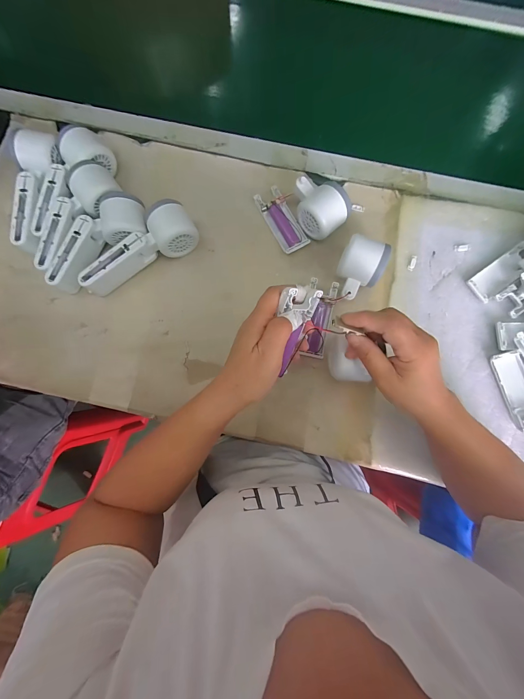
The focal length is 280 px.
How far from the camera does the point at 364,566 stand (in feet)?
0.654

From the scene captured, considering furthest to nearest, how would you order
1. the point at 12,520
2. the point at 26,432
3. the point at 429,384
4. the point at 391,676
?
the point at 12,520 → the point at 26,432 → the point at 429,384 → the point at 391,676

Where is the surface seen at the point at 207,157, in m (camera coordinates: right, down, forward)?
(-0.083, -0.296, 0.430)

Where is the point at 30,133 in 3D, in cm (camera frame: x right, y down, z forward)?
(-31.5, -29.3, 38.0)

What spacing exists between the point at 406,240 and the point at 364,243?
0.337ft

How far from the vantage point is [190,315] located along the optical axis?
0.396 metres

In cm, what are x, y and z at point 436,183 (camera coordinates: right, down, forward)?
(28.4, -26.9, 45.4)

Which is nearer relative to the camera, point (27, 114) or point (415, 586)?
point (415, 586)

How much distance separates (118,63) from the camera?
792mm

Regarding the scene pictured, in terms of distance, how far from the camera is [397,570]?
0.195 metres

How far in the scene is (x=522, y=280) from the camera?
14.79 inches

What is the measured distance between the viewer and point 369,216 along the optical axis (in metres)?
0.417

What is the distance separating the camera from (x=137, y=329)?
0.394 meters

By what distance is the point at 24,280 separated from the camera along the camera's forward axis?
1.325ft

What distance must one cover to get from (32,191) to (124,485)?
407 millimetres

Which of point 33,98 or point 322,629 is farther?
point 33,98

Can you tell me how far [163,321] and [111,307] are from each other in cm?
7.5

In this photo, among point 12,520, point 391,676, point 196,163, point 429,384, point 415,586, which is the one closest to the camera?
point 391,676

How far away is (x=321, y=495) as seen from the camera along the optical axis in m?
0.254

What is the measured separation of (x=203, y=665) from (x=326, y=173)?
1.768ft

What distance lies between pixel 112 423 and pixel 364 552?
31.33 inches

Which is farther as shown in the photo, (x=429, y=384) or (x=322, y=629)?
(x=429, y=384)
